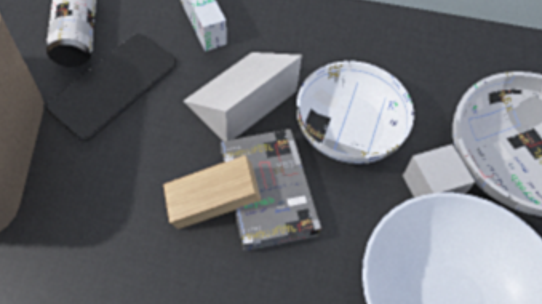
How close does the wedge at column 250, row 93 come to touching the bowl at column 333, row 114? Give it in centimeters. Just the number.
1.4
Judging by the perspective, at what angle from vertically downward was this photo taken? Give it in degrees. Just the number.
29
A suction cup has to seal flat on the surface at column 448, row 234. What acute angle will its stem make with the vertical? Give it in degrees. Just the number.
42
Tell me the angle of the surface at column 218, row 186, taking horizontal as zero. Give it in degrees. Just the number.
19
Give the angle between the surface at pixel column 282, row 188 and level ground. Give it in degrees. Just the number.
0
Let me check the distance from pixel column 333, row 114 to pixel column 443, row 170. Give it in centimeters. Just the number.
14.0
